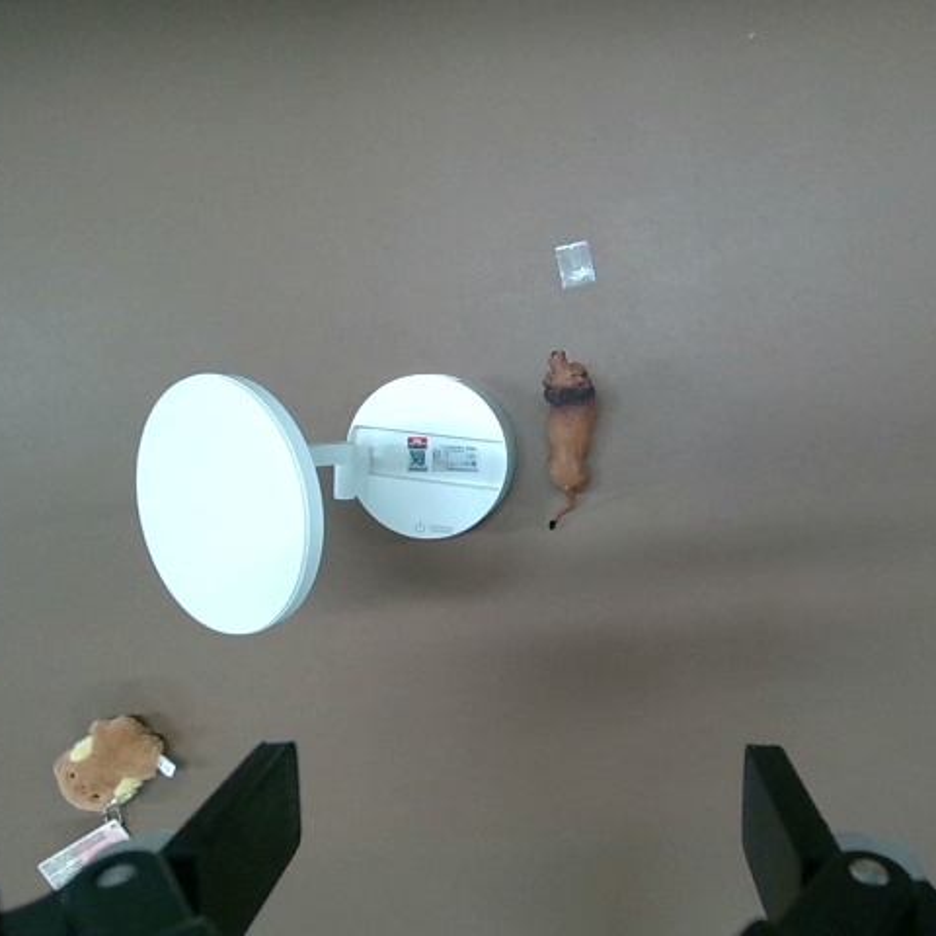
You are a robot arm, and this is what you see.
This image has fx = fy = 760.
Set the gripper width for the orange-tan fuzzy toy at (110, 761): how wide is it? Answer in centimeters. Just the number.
8.3
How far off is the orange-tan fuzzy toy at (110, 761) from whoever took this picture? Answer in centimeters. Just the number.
59.6
